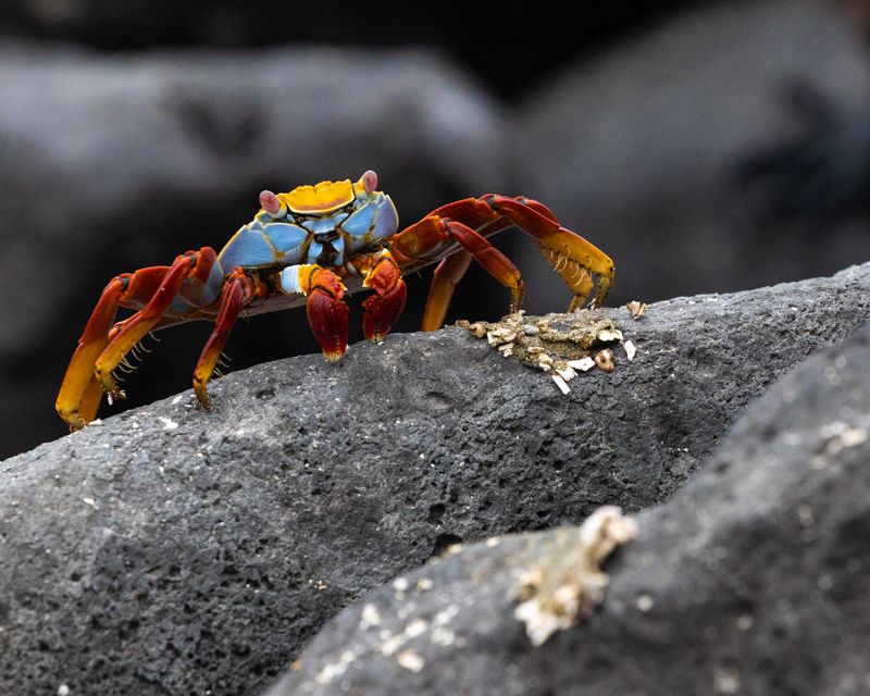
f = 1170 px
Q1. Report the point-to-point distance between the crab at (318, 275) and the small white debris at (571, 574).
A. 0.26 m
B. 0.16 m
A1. B. 0.16 m

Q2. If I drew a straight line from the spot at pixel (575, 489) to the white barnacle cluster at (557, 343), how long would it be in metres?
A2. 0.05 m

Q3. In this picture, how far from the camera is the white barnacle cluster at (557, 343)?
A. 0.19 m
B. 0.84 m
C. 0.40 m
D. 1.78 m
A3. C. 0.40 m

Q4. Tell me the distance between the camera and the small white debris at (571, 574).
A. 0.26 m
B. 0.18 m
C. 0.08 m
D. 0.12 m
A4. A. 0.26 m

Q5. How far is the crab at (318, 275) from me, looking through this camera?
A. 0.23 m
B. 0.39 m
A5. B. 0.39 m

